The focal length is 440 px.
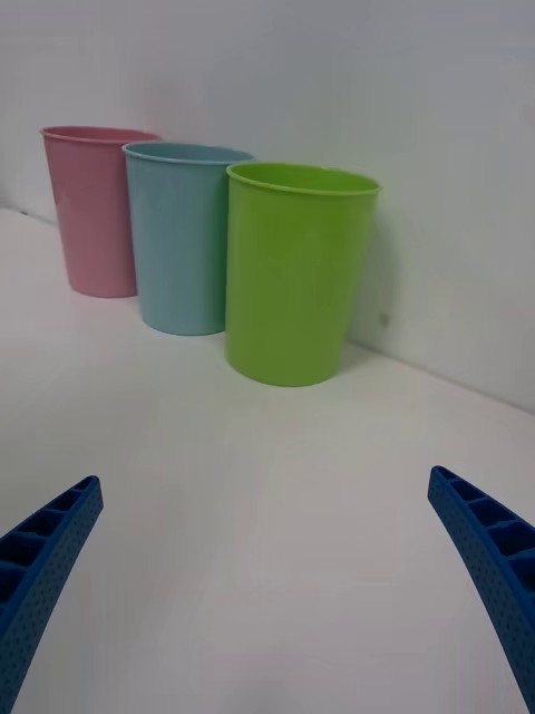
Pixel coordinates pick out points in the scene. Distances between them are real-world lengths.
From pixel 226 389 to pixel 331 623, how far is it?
26.8 centimetres

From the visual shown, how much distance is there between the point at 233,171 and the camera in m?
0.47

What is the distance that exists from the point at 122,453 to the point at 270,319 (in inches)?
7.99

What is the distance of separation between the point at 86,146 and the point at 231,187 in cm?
24.2

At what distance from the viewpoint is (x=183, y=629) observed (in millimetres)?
276

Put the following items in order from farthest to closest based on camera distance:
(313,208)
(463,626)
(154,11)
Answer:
(154,11) → (313,208) → (463,626)

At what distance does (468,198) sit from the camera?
1.541 ft

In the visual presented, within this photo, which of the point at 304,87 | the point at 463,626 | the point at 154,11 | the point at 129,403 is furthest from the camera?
the point at 154,11

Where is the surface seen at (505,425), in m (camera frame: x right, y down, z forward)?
(0.273, 0.073, 0.489)

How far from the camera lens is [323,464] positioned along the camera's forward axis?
0.41 meters

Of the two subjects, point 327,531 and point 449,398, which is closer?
point 327,531

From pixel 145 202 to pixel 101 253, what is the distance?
0.508 feet

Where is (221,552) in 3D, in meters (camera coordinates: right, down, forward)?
(-0.031, 0.143, 0.324)

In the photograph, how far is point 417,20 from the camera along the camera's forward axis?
17.07 inches

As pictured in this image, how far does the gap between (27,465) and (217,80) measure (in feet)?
1.74

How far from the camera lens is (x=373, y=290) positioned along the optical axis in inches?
22.60

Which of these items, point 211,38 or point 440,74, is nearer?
point 440,74

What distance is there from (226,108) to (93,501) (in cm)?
60.2

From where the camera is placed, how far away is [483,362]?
52.8cm

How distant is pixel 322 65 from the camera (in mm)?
500

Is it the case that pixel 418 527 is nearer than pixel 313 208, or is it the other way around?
pixel 418 527

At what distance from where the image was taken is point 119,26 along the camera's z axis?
64.0 cm

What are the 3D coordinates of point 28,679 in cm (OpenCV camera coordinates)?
(-13.3, 18.1, 24.6)
